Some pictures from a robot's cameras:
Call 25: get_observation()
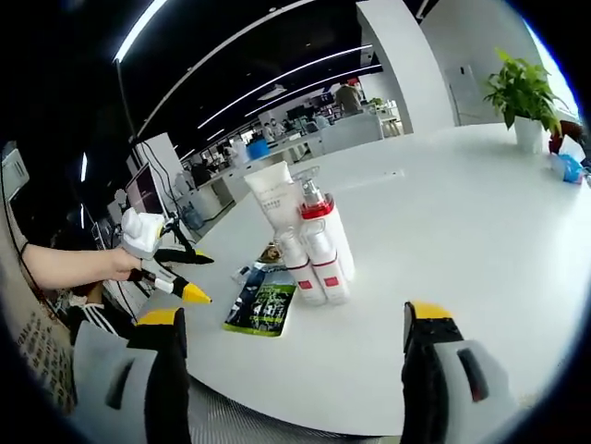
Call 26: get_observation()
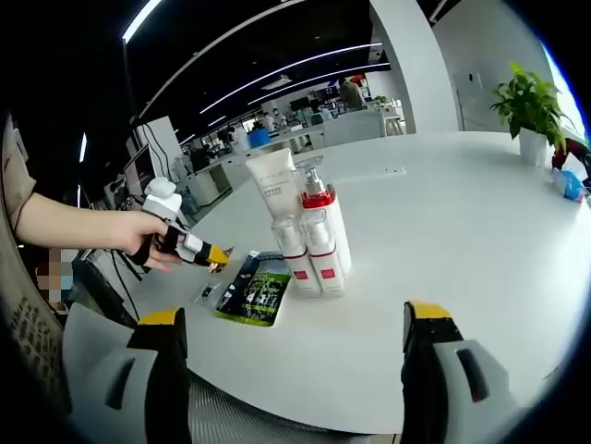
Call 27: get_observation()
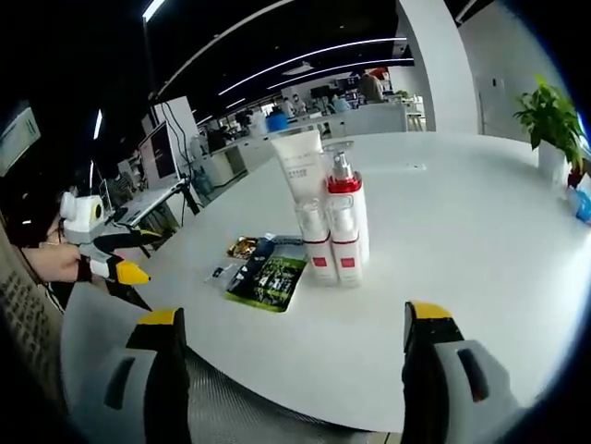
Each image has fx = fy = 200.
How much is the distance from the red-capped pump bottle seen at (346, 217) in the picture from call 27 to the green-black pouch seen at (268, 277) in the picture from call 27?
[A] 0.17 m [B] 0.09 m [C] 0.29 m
[A] 0.17 m
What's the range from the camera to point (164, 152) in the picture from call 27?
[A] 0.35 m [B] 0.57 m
[B] 0.57 m
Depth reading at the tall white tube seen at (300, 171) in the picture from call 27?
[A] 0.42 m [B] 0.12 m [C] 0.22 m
[C] 0.22 m
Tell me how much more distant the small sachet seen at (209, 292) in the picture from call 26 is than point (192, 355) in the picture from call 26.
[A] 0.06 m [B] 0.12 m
[B] 0.12 m
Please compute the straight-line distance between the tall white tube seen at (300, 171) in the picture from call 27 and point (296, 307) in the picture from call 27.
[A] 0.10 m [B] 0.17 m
[B] 0.17 m
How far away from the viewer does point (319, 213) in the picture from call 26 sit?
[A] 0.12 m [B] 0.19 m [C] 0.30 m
[B] 0.19 m
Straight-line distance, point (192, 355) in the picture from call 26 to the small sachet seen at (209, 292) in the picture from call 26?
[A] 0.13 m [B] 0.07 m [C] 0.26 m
[A] 0.13 m
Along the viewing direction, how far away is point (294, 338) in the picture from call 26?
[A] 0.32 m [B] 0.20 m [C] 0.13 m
[B] 0.20 m
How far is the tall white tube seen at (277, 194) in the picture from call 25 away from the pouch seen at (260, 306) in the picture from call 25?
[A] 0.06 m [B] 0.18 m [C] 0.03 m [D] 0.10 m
[B] 0.18 m
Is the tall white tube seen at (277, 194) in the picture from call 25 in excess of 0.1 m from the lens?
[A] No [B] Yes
[B] Yes
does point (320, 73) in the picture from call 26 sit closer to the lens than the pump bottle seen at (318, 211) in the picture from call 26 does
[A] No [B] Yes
[A] No
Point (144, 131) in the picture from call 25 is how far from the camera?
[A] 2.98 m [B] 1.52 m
[A] 2.98 m
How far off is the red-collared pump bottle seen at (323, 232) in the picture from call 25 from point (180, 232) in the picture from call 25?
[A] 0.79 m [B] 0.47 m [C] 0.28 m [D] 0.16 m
[A] 0.79 m
